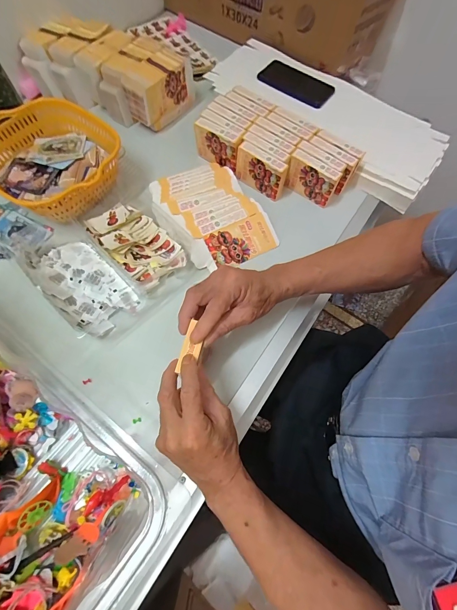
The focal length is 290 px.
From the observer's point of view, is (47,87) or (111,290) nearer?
(111,290)

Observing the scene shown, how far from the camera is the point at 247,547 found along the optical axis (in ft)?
0.907

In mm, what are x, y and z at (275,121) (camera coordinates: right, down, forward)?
(87, -335, 546)

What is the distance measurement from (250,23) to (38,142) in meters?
0.604

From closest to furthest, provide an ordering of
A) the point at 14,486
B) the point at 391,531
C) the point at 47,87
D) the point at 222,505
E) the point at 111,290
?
1. the point at 391,531
2. the point at 222,505
3. the point at 14,486
4. the point at 111,290
5. the point at 47,87

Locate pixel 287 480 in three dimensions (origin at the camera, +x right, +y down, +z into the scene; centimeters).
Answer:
(9.0, 26.8, 41.9)

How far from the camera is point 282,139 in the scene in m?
0.524

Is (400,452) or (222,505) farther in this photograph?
(222,505)

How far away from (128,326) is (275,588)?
0.351 metres

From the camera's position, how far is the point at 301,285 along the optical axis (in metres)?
0.379

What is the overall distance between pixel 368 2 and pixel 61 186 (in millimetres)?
859

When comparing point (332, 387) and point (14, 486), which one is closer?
point (14, 486)

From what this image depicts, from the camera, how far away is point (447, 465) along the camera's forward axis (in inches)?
7.72

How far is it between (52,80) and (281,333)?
2.240 feet

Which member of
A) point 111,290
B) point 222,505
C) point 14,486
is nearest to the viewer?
point 222,505

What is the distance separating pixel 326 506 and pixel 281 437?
110 millimetres

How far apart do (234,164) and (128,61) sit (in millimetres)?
283

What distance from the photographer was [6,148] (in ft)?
1.664

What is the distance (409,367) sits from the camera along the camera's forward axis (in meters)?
0.282

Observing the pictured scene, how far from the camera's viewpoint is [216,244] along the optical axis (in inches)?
18.75

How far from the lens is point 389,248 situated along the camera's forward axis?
1.212 feet

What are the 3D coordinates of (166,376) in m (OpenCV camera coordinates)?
(-0.069, 0.082, 0.321)

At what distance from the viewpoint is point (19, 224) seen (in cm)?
50.3
